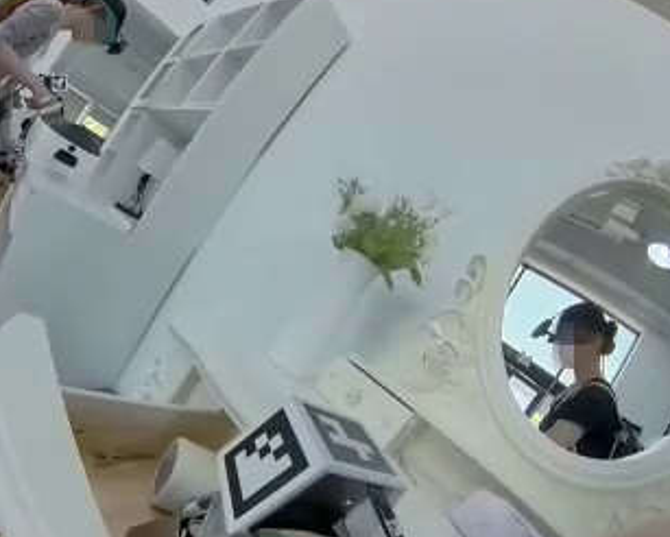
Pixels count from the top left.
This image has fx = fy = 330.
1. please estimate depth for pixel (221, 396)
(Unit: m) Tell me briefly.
Relative to the camera, pixel (221, 396) sits at a depth of 0.32 metres.
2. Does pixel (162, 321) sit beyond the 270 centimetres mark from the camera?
Nope.
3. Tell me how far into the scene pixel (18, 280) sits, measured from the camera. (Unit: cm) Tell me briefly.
The estimated depth of pixel (18, 280) from the camera is 72 centimetres.
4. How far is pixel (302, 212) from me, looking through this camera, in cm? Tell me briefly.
Pixel (302, 212) has a depth from the camera of 102 centimetres.
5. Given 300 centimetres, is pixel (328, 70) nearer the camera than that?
Yep.
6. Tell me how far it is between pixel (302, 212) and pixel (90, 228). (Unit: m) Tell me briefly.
Going straight from pixel (302, 212) to pixel (90, 228) covers 0.66 metres.
